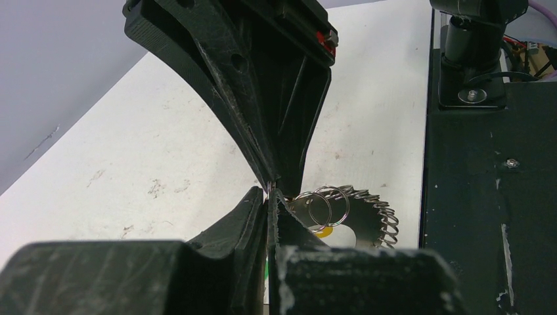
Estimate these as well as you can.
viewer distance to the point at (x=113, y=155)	509 mm
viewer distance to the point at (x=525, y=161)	283 mm
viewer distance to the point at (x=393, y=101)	394 mm
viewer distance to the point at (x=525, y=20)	426 mm
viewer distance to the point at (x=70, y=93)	664 mm
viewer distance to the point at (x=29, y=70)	585 mm
